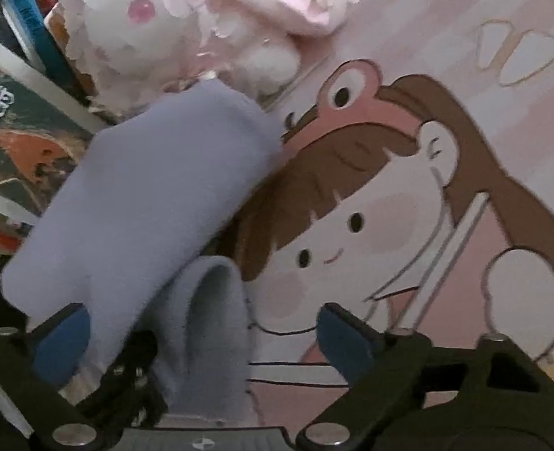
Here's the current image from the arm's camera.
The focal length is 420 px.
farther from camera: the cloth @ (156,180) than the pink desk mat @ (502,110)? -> Yes.
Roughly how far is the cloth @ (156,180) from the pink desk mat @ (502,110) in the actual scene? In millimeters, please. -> 193 millimeters.
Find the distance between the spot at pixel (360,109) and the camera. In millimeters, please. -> 247 millimeters.
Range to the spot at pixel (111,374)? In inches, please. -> 7.7 inches.
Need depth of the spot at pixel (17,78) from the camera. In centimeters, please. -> 35.0 centimeters.
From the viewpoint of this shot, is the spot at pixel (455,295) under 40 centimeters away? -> Yes.
